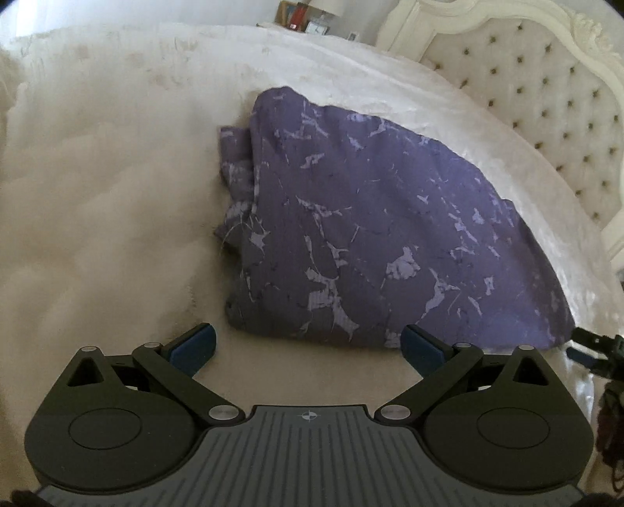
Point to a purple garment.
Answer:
(370, 234)

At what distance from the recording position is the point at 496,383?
6.5 centimetres

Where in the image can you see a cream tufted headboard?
(546, 97)

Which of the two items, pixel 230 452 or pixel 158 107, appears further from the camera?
pixel 158 107

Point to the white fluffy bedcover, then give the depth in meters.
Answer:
[97,194], 0.164 meters

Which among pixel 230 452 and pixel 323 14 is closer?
pixel 230 452

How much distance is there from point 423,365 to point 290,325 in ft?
0.247

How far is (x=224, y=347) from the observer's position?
5.96 inches

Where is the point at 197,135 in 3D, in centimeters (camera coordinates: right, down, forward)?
(-10.1, -11.9, 23.9)

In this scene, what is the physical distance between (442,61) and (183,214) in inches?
60.66

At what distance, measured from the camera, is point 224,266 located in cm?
17.8

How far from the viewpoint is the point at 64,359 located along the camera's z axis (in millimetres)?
108

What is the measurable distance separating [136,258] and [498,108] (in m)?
1.535

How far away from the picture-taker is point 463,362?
0.267 ft

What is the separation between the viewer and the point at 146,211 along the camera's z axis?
6.86 inches

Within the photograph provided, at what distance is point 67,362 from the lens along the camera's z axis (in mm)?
108

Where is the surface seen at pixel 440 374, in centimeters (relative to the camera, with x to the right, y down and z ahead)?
(3.9, 3.2, 7.7)

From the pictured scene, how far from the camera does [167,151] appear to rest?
213mm

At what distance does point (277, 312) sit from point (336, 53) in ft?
2.707

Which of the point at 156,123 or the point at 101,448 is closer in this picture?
the point at 101,448
